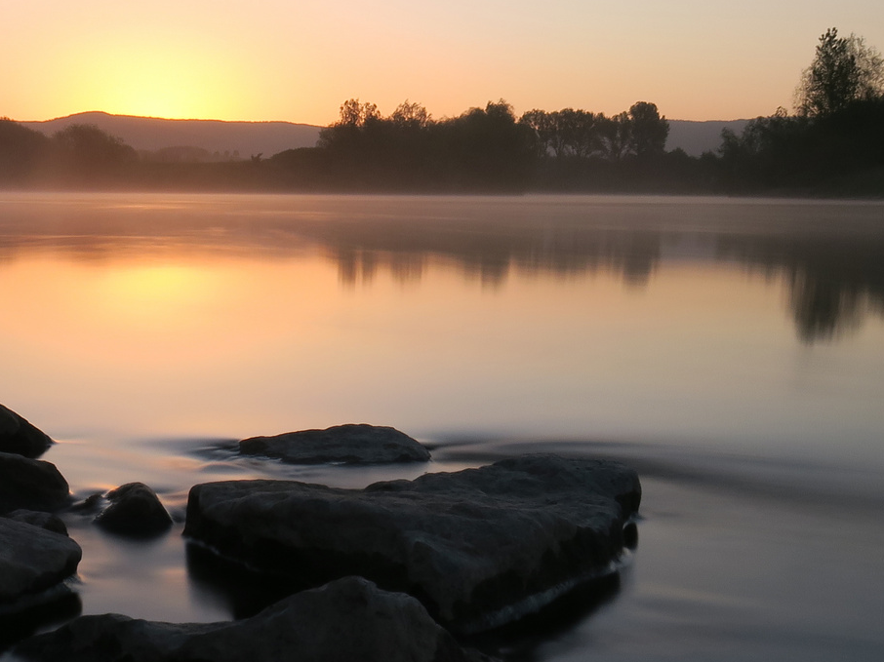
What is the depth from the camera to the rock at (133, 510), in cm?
468.8
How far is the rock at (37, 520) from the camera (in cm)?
447.3
